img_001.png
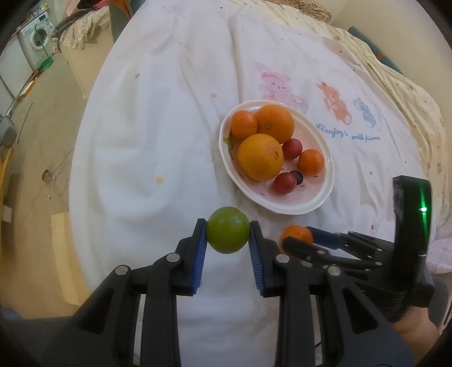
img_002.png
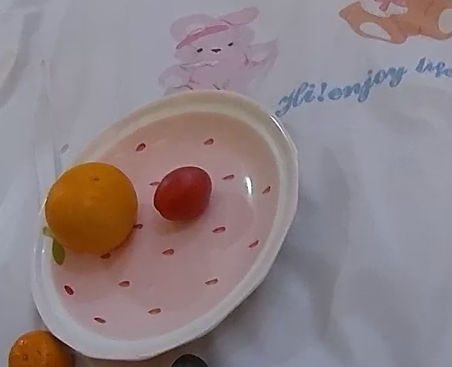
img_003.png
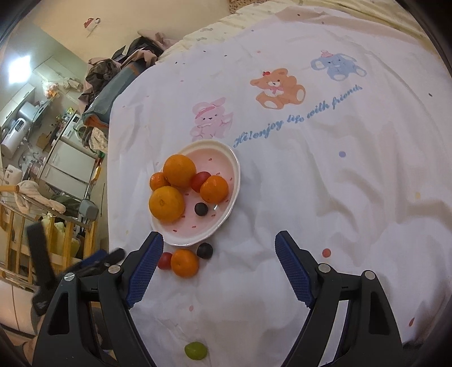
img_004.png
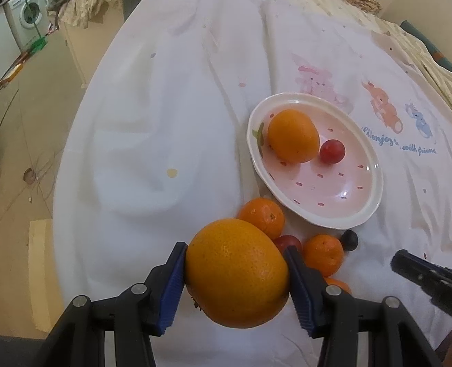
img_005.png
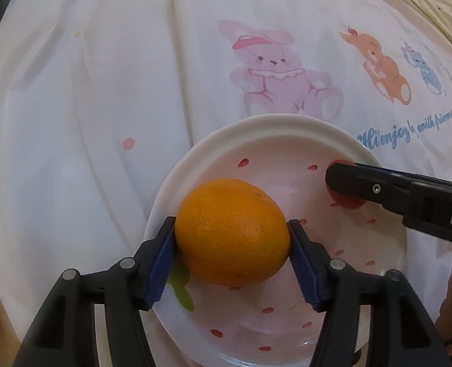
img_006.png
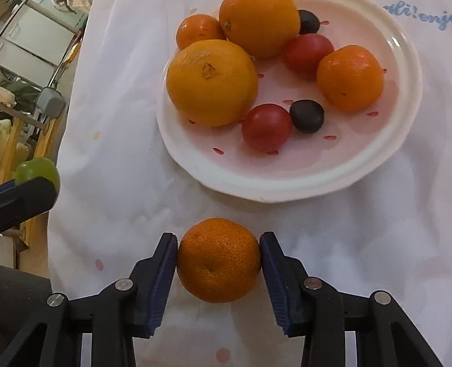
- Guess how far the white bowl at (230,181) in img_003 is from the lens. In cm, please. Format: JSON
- {"answer_cm": 27.9}
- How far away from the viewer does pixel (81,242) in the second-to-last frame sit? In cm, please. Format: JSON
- {"answer_cm": 12.0}
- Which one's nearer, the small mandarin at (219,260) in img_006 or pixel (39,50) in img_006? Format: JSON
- {"answer": "small mandarin at (219,260) in img_006"}
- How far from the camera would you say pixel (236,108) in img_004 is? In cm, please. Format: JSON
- {"answer_cm": 25.9}
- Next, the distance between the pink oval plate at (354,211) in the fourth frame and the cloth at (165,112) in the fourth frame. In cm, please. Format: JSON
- {"answer_cm": 24.8}
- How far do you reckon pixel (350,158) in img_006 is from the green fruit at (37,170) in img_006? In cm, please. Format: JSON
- {"answer_cm": 17.3}
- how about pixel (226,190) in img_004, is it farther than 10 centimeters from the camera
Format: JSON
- {"answer": true}
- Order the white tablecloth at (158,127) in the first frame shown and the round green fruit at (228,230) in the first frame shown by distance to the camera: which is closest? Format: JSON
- {"answer": "round green fruit"}
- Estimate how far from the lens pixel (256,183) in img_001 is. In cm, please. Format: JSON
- {"answer_cm": 23.6}
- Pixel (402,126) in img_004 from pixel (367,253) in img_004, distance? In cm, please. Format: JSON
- {"answer_cm": 32.2}
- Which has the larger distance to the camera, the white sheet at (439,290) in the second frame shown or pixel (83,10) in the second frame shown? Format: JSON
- {"answer": "pixel (83,10) in the second frame shown"}
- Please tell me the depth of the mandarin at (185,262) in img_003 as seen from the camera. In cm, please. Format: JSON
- {"answer_cm": 23.4}
